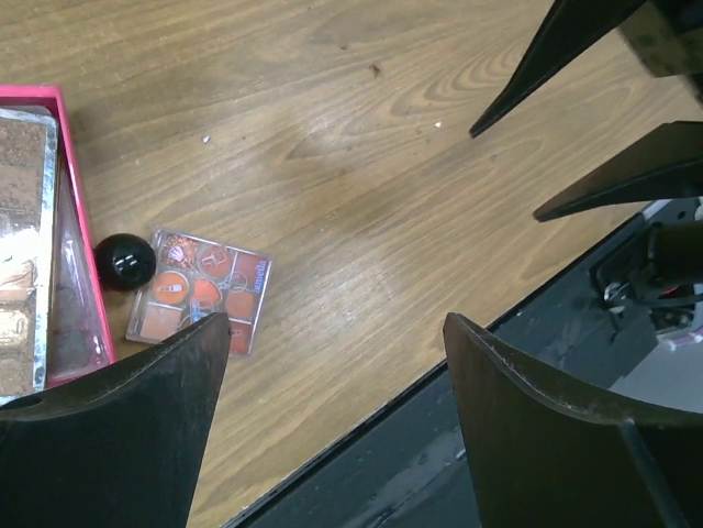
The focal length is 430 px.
Prompt: Compare point (x=203, y=147) with point (x=420, y=24): which one is closer to the camera?
(1) point (x=420, y=24)
(2) point (x=203, y=147)
Response: (2) point (x=203, y=147)

Prompt: depth of point (x=1, y=308)
(1) 18.3 cm
(2) 27.9 cm
(3) 12.1 cm
Response: (1) 18.3 cm

Prompt: Need to know the nearer one: point (x=392, y=406) or point (x=547, y=184).
(1) point (x=392, y=406)
(2) point (x=547, y=184)
Response: (1) point (x=392, y=406)

Prompt: How much distance separates the camera from point (x=473, y=365)?
(1) 11.5 cm
(2) 17.2 cm
Response: (1) 11.5 cm

Prompt: Range to point (x=302, y=235)?
(1) 28.7 cm
(2) 53.2 cm
Response: (1) 28.7 cm

Prompt: What distance is there between point (x=302, y=235) and point (x=473, y=365)?
(1) 35.8 cm
(2) 67.0 cm
(3) 19.1 cm
(4) 125.4 cm
Response: (3) 19.1 cm

